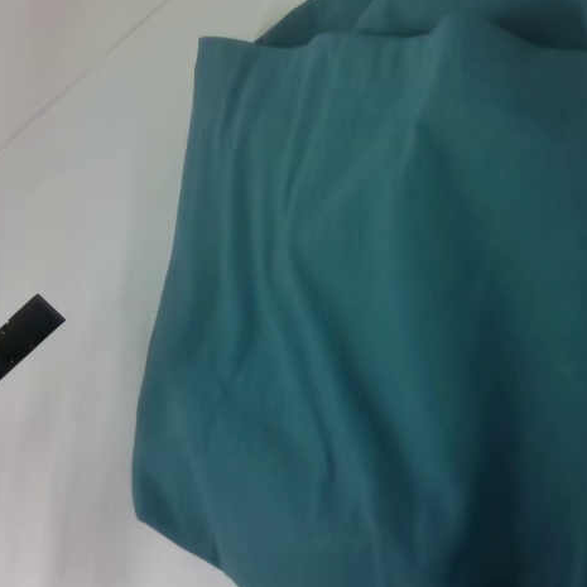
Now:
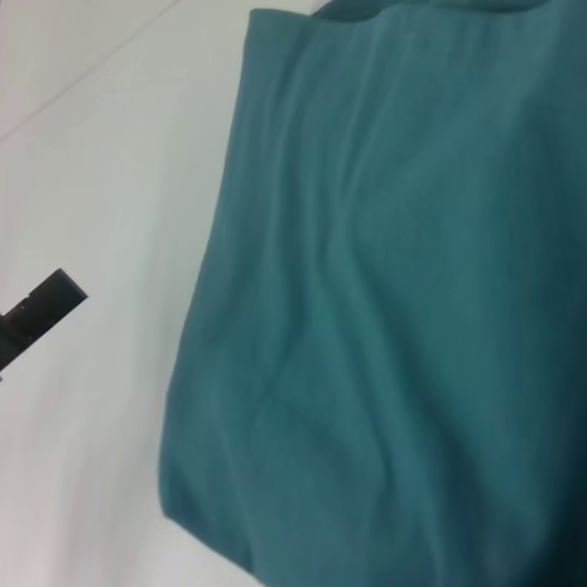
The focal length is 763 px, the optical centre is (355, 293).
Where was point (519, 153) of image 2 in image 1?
[424, 169]
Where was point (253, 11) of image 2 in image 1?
[201, 39]
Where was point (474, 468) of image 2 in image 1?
[400, 456]
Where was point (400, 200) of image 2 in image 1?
[331, 214]
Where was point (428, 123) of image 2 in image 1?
[353, 142]
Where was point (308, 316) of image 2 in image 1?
[257, 325]
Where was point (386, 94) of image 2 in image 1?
[318, 115]
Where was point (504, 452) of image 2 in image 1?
[425, 439]
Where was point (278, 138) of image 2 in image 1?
[226, 159]
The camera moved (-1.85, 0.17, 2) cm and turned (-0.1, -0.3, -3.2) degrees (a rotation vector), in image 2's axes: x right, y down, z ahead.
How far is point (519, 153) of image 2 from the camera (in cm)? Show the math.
In image 1: (424, 169)
Lens distortion: small
Without the rotation = (424, 169) rotated by (0.1, 0.3, 3.2) degrees = (435, 172)
Disparity in x = 435 - 519 = -84 px
Pixels from centre = 435 - 355 = 80 px
Depth = (focal length · move right - pixels from centre · move ahead) / disparity = (763 · (-1.85) - 80 · 2) / (-84) = (-1411.55 - 160) / (-84) = -1571.55 / (-84) = 18.7 cm
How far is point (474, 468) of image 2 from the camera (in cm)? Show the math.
In image 1: (400, 456)
Lens distortion: small
Without the rotation = (400, 456) rotated by (0.1, 0.3, 3.2) degrees = (395, 457)
Disparity in x = 395 - 474 = -79 px
Pixels from centre = 395 - 355 = 40 px
Depth = (focal length · move right - pixels from centre · move ahead) / disparity = (763 · (-1.85) - 40 · 2) / (-79) = (-1411.55 - 80) / (-79) = -1491.55 / (-79) = 18.9 cm
